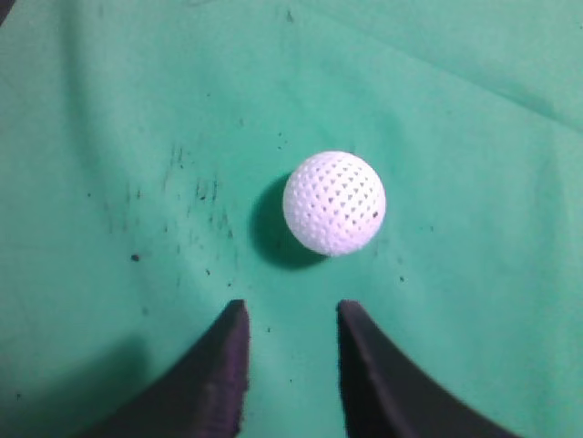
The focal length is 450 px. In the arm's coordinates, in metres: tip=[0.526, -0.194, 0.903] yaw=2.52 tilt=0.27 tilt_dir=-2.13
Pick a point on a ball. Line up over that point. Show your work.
Ball: at (334, 201)
Going straight down, the gripper lands at: (288, 232)
Error right in the picture ≈ 0.016 m
Error up in the picture ≈ 0.019 m
Picture right, in the arm's axes = (cos(yaw), sin(yaw)) = (cos(2.52), sin(2.52)) = (-0.813, 0.582)
Picture up, in the arm's axes = (-sin(yaw), cos(yaw)) = (-0.582, -0.813)
Move = error right * picture right + error up * picture up = 0.016 * (-0.813, 0.582) + 0.019 * (-0.582, -0.813) = (-0.024, -0.006) m
New position = tip + move = (0.526, -0.194) + (-0.024, -0.006) = (0.502, -0.200) m
Distance to move = sqrt((-0.024)^2 + (-0.006)^2) = 0.025 m
Already lined up (within 0.02 m)? 0.025 >= 0.02, so no
